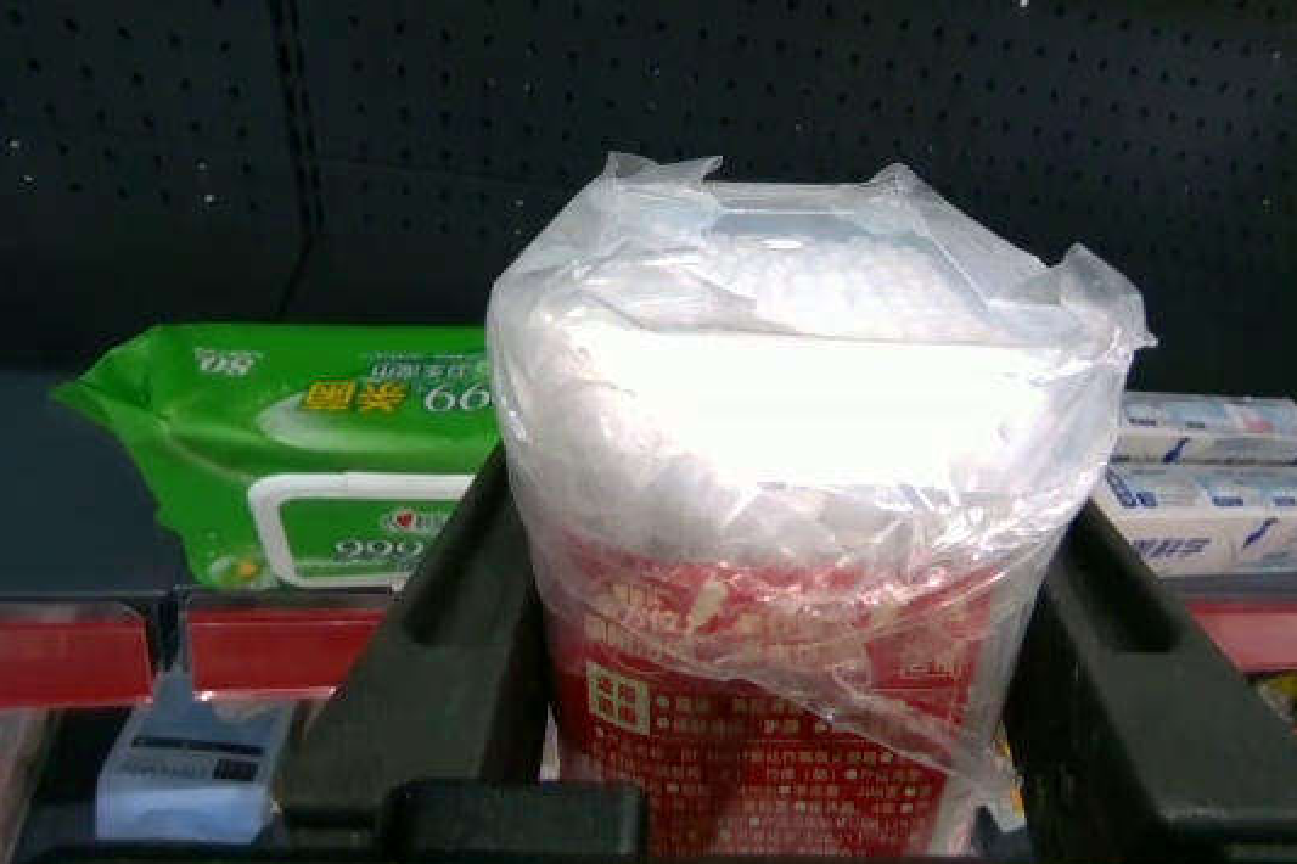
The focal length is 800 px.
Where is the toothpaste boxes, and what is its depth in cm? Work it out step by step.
Pixel: (1283, 487)
Edges: (1258, 466), (1258, 573)
Size in the image = 573 − 466 = 107 px
Physical size ≈ 6.2 cm
Distance from the camera = focal length × physical size ÷ size in the image = 800 × 6.2 ÷ 107 = 46.4 cm
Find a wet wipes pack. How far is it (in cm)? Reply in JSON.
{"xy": [283, 461], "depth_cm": 25.1}
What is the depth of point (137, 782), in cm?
58.9
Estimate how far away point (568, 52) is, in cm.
46.7
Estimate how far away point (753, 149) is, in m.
0.523
